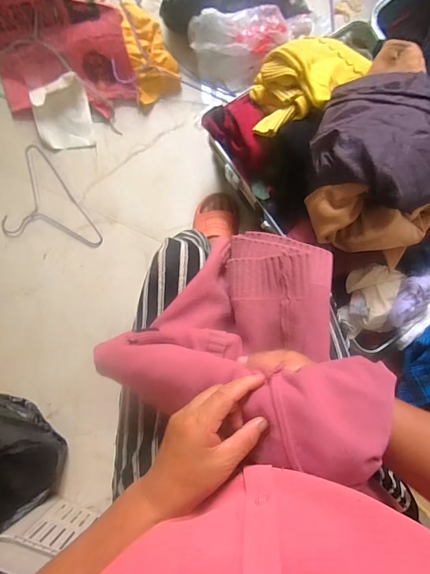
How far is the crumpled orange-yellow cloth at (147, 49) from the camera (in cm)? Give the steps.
Edge pixels: (127, 1), (150, 107)
True span ≈ 26.4 cm
Span in pixels = √((150 − 127)² + (107 − 1)²) = 108 px
Focal length ≈ 350 px
Distance from the camera = focal length × true span ÷ span in pixels = 350 × 26.4 ÷ 108 = 85.6 cm
